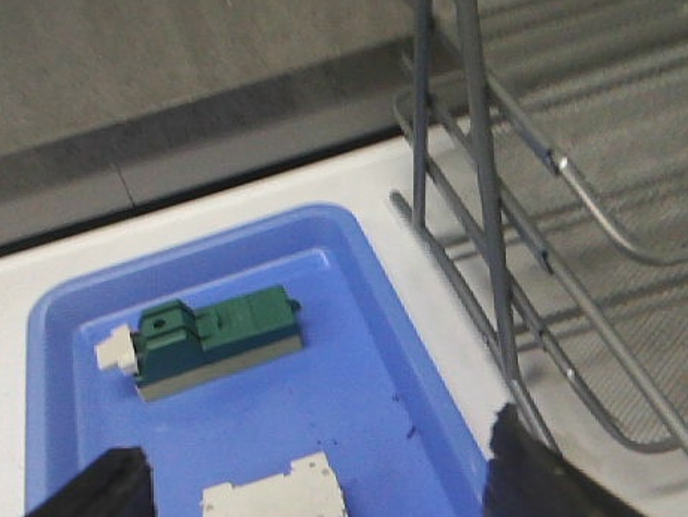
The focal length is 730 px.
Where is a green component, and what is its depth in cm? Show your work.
Pixel: (185, 347)
Edges: (137, 358), (297, 304)
Size in the image = sqrt((297 - 137)^2 + (358 - 304)^2) = 169 px
Real size: about 11.5 cm
Distance from the camera = focal length * real size / size in the image = 730 * 11.5 / 169 = 49.7 cm
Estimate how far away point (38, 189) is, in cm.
62.8
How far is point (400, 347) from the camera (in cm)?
46.8
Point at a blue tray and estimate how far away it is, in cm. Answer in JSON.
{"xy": [361, 395], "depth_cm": 48.2}
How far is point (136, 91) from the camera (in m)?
0.593
